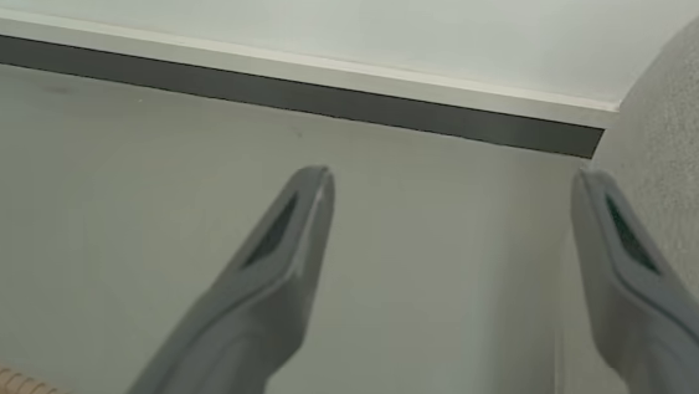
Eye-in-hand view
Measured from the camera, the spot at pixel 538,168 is 0.601 meters away.
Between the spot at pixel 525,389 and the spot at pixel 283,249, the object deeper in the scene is the spot at pixel 525,389.
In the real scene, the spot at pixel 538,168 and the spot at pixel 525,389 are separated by 0.239 meters, point to point.
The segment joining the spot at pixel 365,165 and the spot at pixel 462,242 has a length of 0.127 meters.
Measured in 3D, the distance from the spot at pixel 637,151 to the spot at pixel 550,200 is 0.334 meters.
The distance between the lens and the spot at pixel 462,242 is 0.540 meters.
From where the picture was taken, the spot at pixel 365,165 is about 0.601 meters away.
